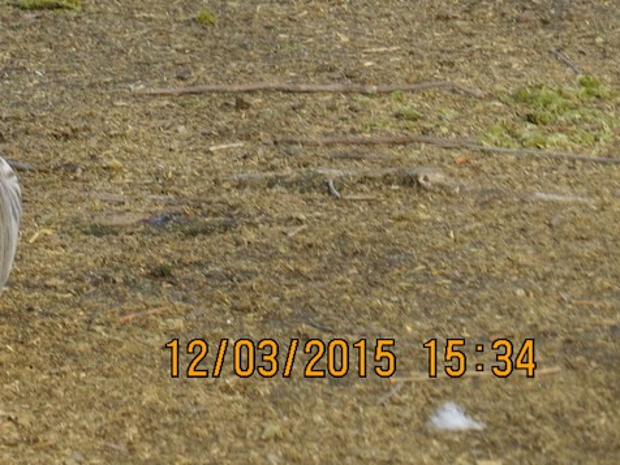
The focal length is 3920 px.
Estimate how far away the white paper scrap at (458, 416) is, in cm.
730.1
